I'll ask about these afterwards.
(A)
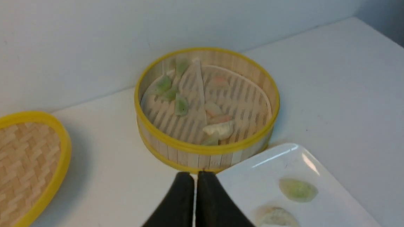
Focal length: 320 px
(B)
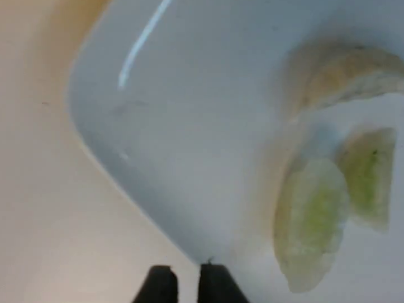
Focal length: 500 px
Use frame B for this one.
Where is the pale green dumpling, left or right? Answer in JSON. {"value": "right"}
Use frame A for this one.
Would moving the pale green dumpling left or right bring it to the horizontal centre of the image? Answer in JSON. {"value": "left"}
